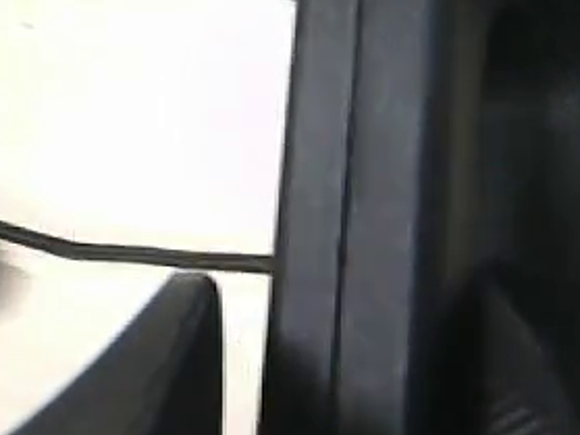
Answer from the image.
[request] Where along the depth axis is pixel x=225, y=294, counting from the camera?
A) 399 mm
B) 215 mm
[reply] A
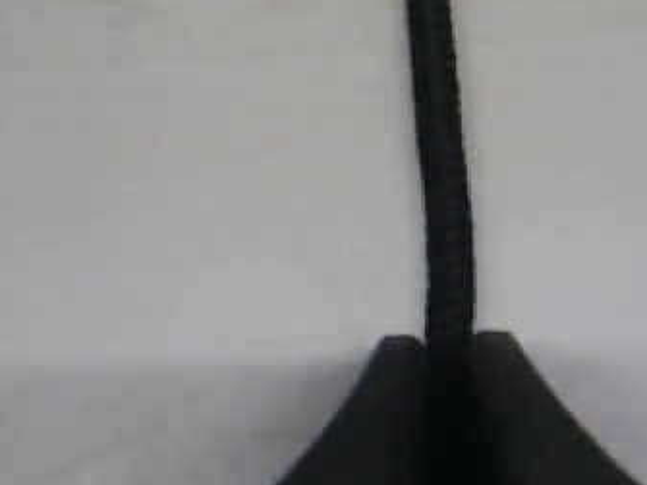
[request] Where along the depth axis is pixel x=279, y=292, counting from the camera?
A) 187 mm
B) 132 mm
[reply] B
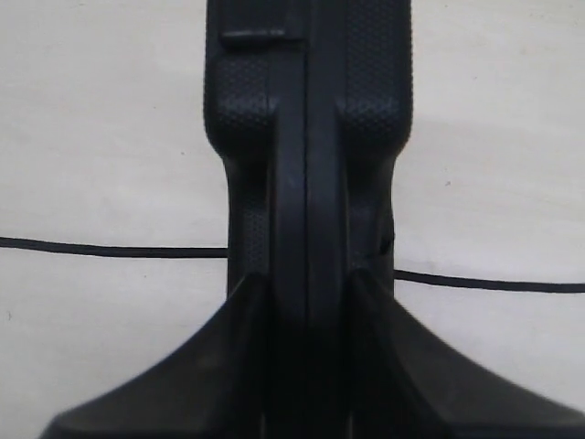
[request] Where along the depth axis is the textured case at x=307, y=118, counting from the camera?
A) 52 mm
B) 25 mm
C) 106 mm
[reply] C
